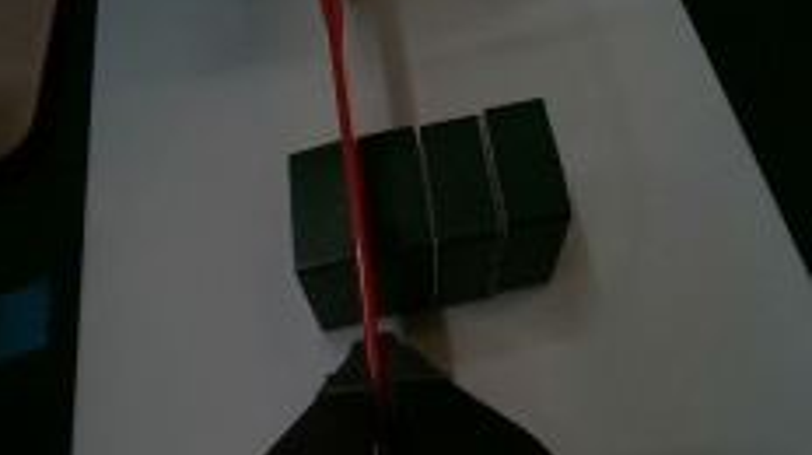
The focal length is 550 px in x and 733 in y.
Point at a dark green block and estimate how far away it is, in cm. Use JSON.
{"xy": [467, 229], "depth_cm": 17.2}
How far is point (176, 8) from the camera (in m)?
0.269
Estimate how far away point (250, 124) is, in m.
0.244
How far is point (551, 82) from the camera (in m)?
0.235
